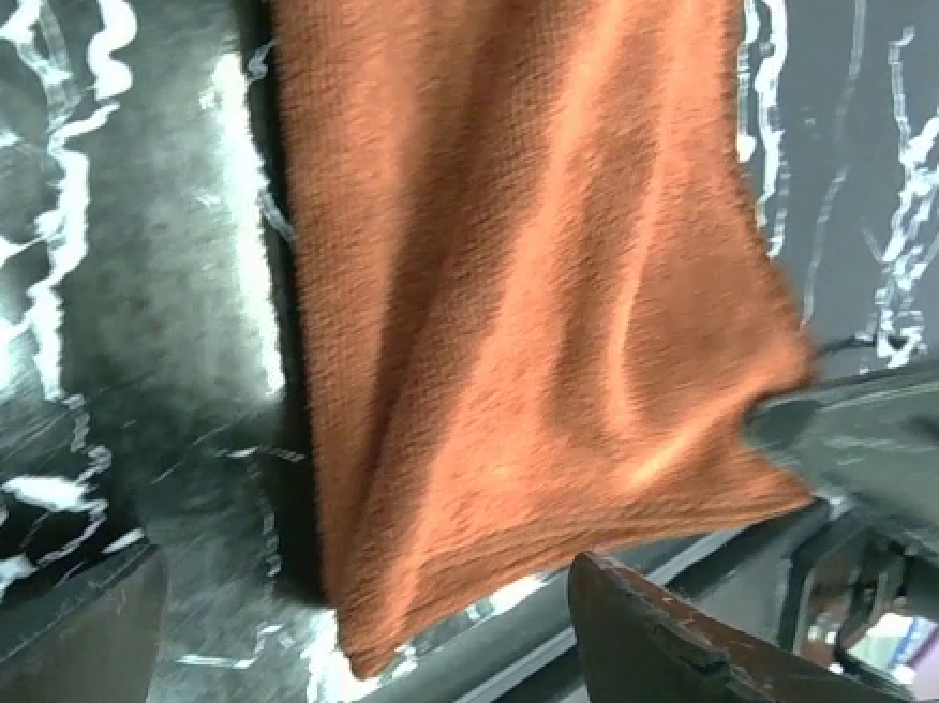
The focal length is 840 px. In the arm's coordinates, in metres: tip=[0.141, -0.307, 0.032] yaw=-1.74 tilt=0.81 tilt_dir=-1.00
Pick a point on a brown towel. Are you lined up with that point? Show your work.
Brown towel: pixel (547, 309)
Spot straight below the gripper: (282, 527)
Offset right in the image ≈ 0.056 m
Offset up in the image ≈ 0.042 m
Image right, in the arm's axes = (cos(yaw), sin(yaw)) = (cos(-1.74), sin(-1.74)) = (-0.168, -0.986)
Image up, in the arm's axes = (-sin(yaw), cos(yaw)) = (0.986, -0.168)
Move = offset right · image right + offset up · image up = 0.056 · (-0.168, -0.986) + 0.042 · (0.986, -0.168) = (0.032, -0.062) m
New position = tip + move = (0.141, -0.307) + (0.032, -0.062) = (0.173, -0.369) m
Length of the move = √(0.032² + (-0.062)²) = 0.070 m
Lined up (within 0.02 m)? 0.070 ≥ 0.02, so no
